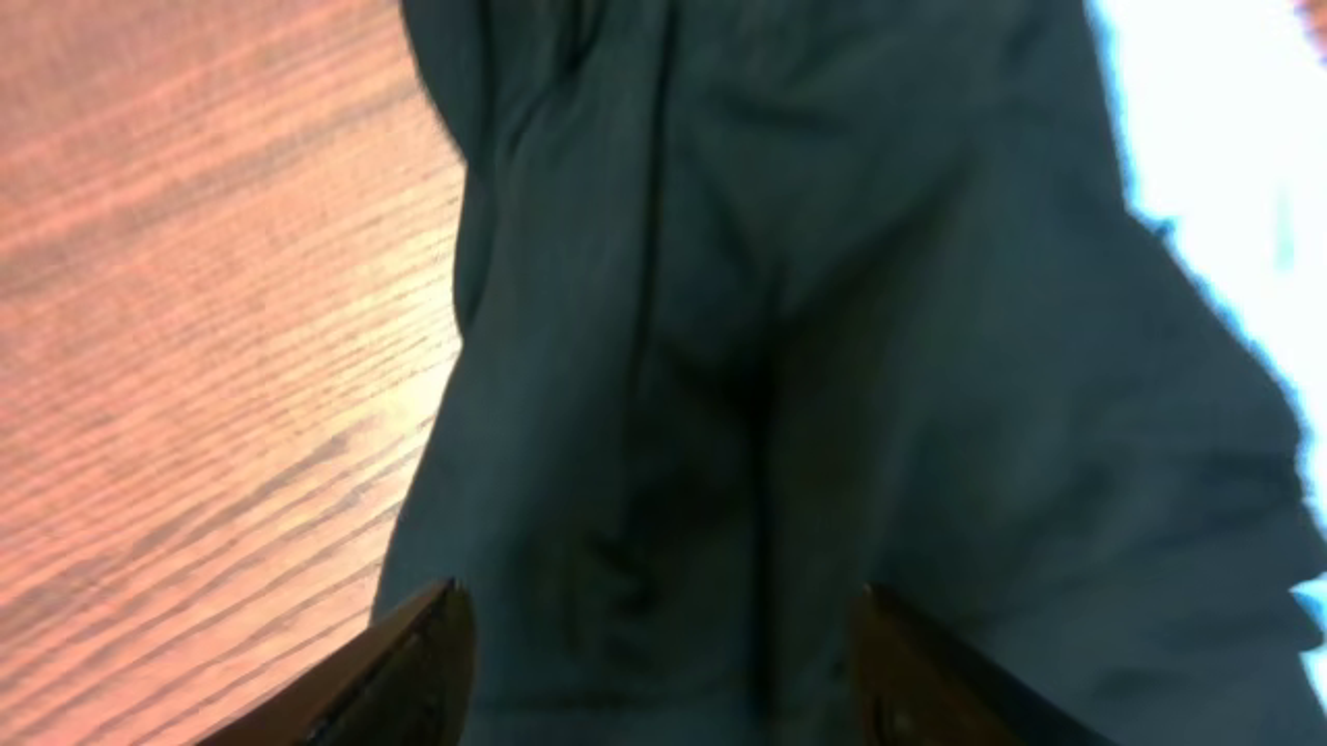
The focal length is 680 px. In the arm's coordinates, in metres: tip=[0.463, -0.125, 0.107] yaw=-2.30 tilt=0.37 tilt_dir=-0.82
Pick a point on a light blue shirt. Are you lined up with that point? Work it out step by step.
Light blue shirt: at (1224, 144)
Spot straight below the gripper: (646, 471)
Gap right in the picture ≈ 0.155 m
Gap up in the picture ≈ 0.091 m
Picture right, in the arm's axes = (cos(yaw), sin(yaw)) = (cos(-2.30), sin(-2.30)) = (-0.666, -0.746)
Picture up, in the arm's axes = (-sin(yaw), cos(yaw)) = (0.746, -0.666)
Move = gap right × picture right + gap up × picture up = 0.155 × (-0.666, -0.746) + 0.091 × (0.746, -0.666) = (-0.035, -0.176) m
New position = tip + move = (0.463, -0.125) + (-0.035, -0.176) = (0.428, -0.301) m
Distance to move = √((-0.035)² + (-0.176)²) = 0.179 m
Lined up (within 0.02 m)? 0.179 ≥ 0.02, so no
